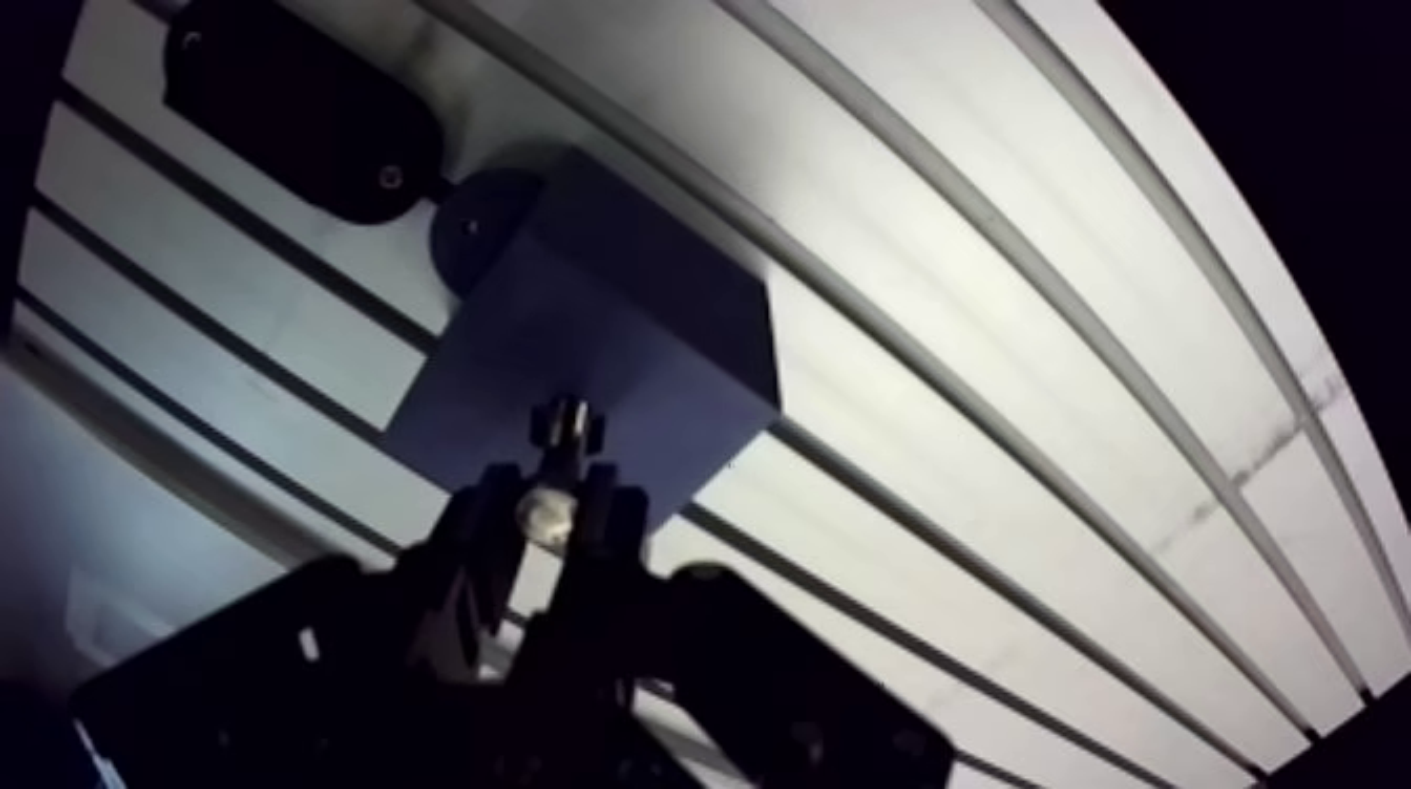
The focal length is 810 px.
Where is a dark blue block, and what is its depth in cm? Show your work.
Location: (614, 315)
Edges: (471, 293), (725, 461)
Size in pixels = √((725 − 471)² + (461 − 293)²) = 305 px
Actual size ≈ 7.3 cm
Depth = focal length × actual size / size in pixels = 810 × 7.3 / 305 = 19.4 cm
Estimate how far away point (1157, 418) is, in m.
0.278
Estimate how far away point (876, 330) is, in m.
0.263
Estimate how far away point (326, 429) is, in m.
0.285
